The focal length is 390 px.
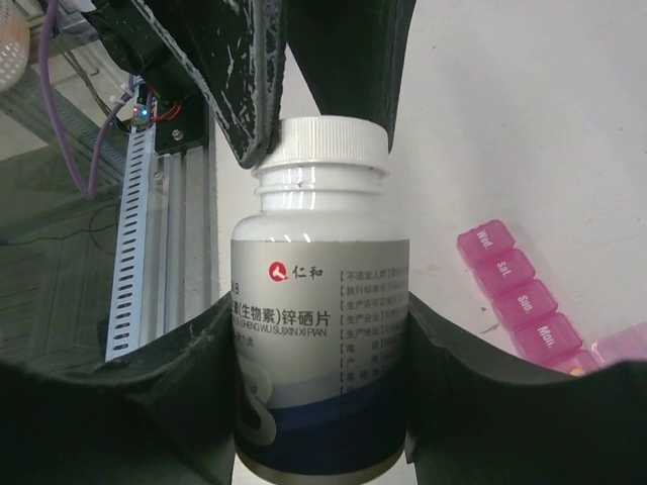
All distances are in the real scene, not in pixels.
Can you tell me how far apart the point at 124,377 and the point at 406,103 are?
415mm

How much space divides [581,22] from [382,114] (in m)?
0.430

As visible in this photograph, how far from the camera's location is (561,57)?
0.397 metres

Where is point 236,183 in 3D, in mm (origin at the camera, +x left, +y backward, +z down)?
(98, -434, -68)

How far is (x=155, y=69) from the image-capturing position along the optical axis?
0.457 m

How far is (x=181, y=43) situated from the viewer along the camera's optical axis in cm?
10.6

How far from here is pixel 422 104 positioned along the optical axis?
415 millimetres

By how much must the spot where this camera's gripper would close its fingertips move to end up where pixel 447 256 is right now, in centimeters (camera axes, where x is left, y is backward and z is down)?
(-10.8, -19.4, -0.8)

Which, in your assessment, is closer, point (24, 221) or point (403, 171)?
point (403, 171)

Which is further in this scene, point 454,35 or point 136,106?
point 136,106

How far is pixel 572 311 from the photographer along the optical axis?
11.85 inches

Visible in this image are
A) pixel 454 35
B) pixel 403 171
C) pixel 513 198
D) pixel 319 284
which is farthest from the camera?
pixel 454 35

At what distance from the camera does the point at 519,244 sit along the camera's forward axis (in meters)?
0.332

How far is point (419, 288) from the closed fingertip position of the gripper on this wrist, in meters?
0.206

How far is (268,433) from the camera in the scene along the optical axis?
9.5cm

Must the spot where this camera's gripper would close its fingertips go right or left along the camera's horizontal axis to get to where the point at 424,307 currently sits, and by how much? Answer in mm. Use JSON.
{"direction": "right", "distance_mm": 31}

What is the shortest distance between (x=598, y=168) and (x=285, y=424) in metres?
0.369

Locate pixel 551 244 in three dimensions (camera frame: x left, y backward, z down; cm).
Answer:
(-18.9, -32.6, -0.1)

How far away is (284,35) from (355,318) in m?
0.068

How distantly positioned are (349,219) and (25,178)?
102.4cm

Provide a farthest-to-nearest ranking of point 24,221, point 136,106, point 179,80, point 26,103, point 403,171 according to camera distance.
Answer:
1. point 24,221
2. point 26,103
3. point 136,106
4. point 179,80
5. point 403,171

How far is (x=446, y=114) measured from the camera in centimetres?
40.3

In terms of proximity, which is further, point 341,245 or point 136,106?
point 136,106

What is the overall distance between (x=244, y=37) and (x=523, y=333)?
10.82 inches

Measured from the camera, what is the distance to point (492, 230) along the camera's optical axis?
1.047 feet

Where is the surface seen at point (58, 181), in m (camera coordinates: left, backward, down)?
(0.592, -0.864, -0.142)

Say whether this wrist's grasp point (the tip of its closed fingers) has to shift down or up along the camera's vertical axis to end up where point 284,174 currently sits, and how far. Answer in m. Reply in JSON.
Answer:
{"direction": "up", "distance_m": 0.036}
